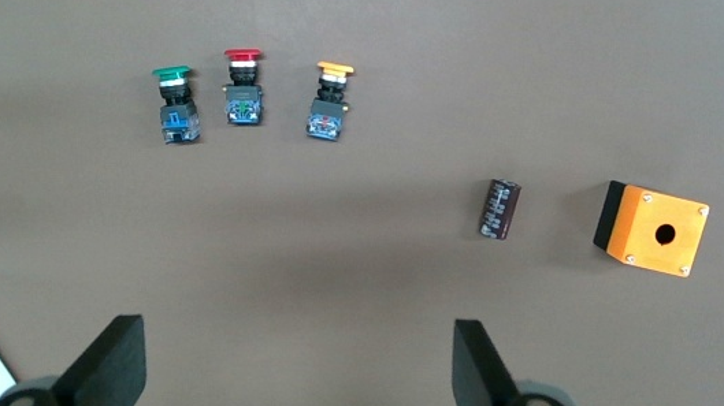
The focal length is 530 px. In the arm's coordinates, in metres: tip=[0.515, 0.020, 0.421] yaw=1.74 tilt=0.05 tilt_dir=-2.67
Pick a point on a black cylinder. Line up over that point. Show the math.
Black cylinder: at (500, 208)
Going straight down, the gripper lands at: (330, 166)
Error right in the picture ≈ 0.180 m
Error up in the picture ≈ -0.044 m
Picture right, in the arm's axes = (cos(yaw), sin(yaw)) = (cos(1.74), sin(1.74)) = (-0.168, 0.986)
Picture up, in the arm's axes = (-sin(yaw), cos(yaw)) = (-0.986, -0.168)
Move = error right * picture right + error up * picture up = 0.180 * (-0.168, 0.986) + (-0.044) * (-0.986, -0.168) = (0.013, 0.185) m
Target = tip + move = (0.515, 0.020) + (0.013, 0.185) = (0.528, 0.205) m
Distance to move = sqrt(0.013^2 + 0.185^2) = 0.185 m
Lined up to begin with (within 0.02 m)? 0.185 >= 0.02, so no
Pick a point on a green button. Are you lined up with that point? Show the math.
Green button: at (175, 104)
Going straight down, the gripper lands at: (330, 166)
Error right in the picture ≈ -0.159 m
Error up in the picture ≈ 0.071 m
Picture right, in the arm's axes = (cos(yaw), sin(yaw)) = (cos(1.74), sin(1.74)) = (-0.168, 0.986)
Picture up, in the arm's axes = (-sin(yaw), cos(yaw)) = (-0.986, -0.168)
Move = error right * picture right + error up * picture up = -0.159 * (-0.168, 0.986) + 0.071 * (-0.986, -0.168) = (-0.043, -0.169) m
Target = tip + move = (0.515, 0.020) + (-0.043, -0.169) = (0.472, -0.149) m
Distance to move = sqrt((-0.043)^2 + (-0.169)^2) = 0.174 m
Lined up (within 0.02 m)? 0.174 >= 0.02, so no
